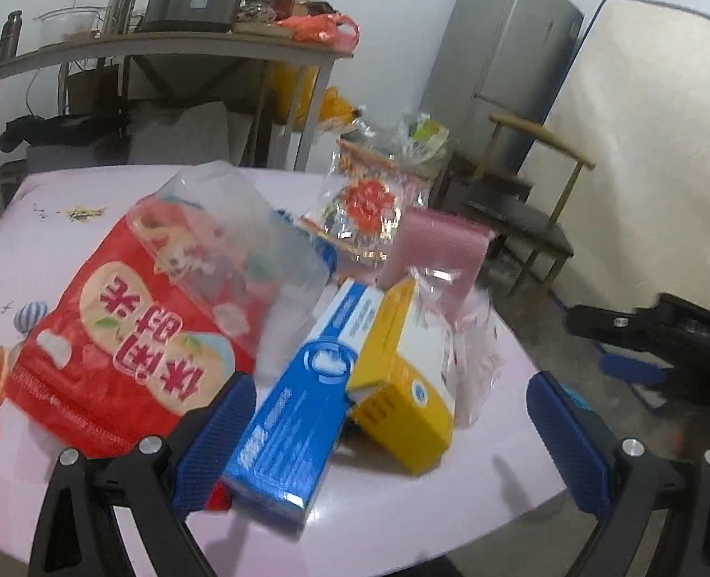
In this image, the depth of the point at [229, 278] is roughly twenty-five centimetres.
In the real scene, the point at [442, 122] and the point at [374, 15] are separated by eighty-five centimetres, point to point.
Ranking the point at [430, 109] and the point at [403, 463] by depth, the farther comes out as the point at [430, 109].
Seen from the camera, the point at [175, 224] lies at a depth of twenty-two centimetres.
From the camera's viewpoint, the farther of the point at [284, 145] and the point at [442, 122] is the point at [442, 122].
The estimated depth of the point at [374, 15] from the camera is one hundred fifty-nine centimetres.
